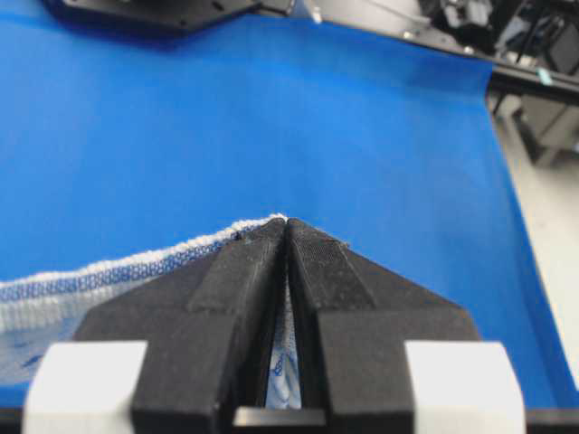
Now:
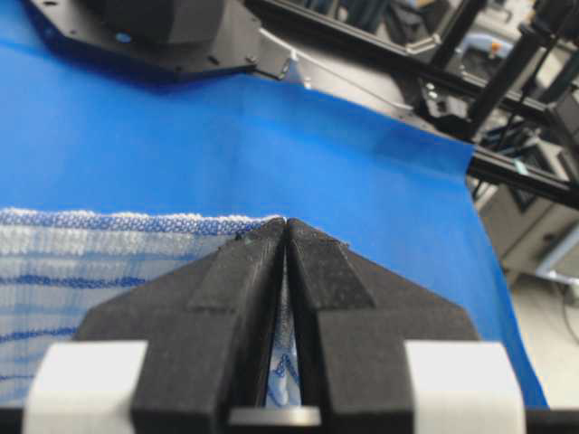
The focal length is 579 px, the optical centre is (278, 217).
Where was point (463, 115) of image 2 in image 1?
[484, 22]
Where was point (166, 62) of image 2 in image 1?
[169, 18]
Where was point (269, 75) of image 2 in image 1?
[276, 11]
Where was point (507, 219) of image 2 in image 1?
hidden
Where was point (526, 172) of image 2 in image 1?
[550, 81]
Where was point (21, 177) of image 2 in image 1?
[46, 167]
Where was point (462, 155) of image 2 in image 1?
[482, 74]
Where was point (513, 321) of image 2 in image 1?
[528, 249]
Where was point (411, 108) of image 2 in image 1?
[428, 19]
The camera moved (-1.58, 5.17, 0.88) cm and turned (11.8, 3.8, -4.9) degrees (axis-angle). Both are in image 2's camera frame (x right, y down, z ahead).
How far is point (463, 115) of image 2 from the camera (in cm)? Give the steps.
In image 1: (484, 22)
Lens distortion: small
Corrected for the turn = (484, 22) rotated by (-11.8, -3.8, 4.9) degrees = (444, 166)
Shift in y = 166 - 115 = 51 px
Pixels from centre = 166 - 217 = -51 px
Depth = (focal length * move down - pixels from centre * move ahead) / shift = (579 * 5.17 - (-51) * 0.88) / 51 = (2993.43 - (-44.88)) / 51 = 3038.31 / 51 = 59.6 cm
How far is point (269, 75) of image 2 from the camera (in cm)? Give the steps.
In image 1: (276, 11)
Lens distortion: small
Corrected for the turn = (276, 11) rotated by (-11.8, -3.8, 4.9) degrees = (250, 136)
Shift in y = 136 - 75 = 61 px
Pixels from centre = 136 - 217 = -81 px
Depth = (focal length * move down - pixels from centre * move ahead) / shift = (579 * 5.17 - (-81) * 0.88) / 61 = (2993.43 - (-71.28)) / 61 = 3064.71 / 61 = 50.2 cm
